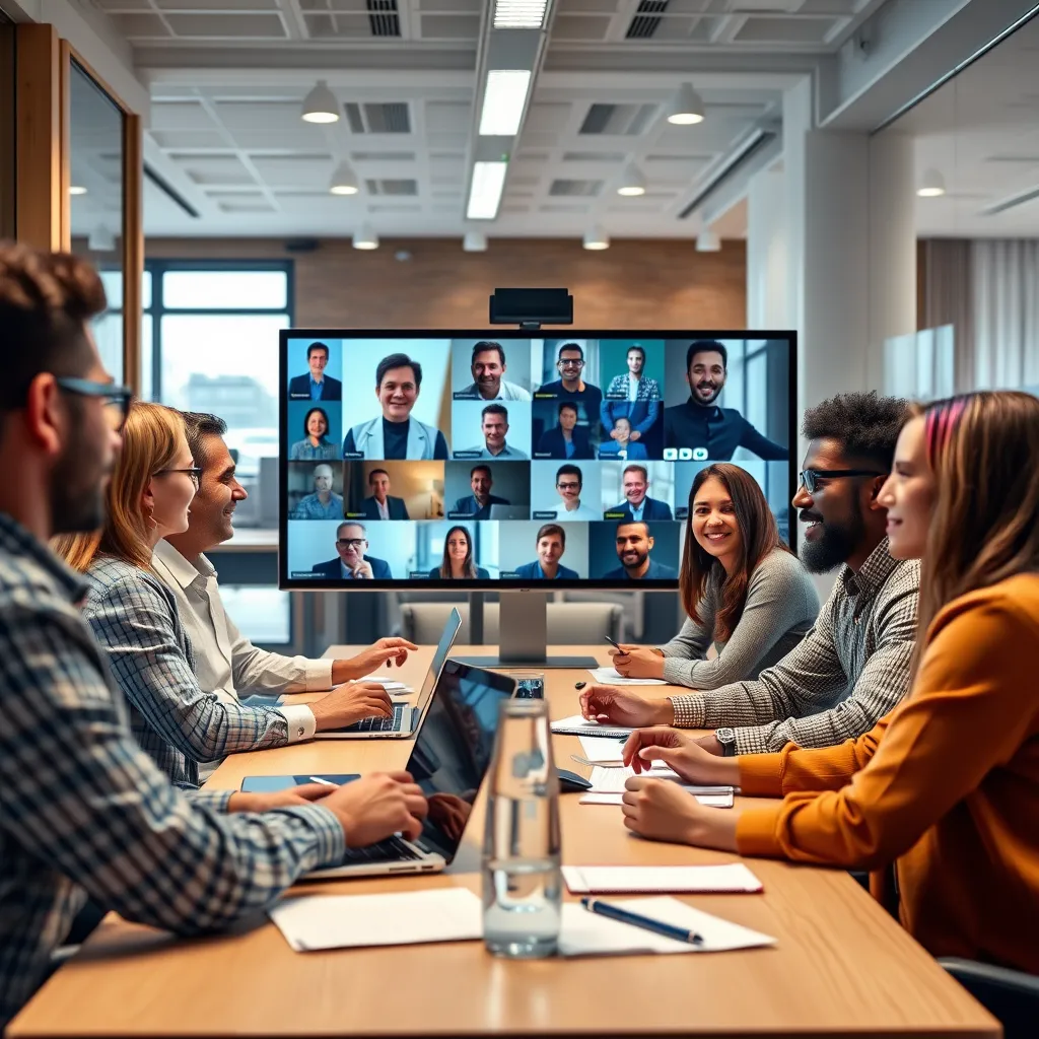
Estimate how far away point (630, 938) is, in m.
1.145
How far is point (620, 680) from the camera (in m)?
2.859
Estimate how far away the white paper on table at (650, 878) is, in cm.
132.0
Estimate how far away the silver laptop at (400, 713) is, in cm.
220.5
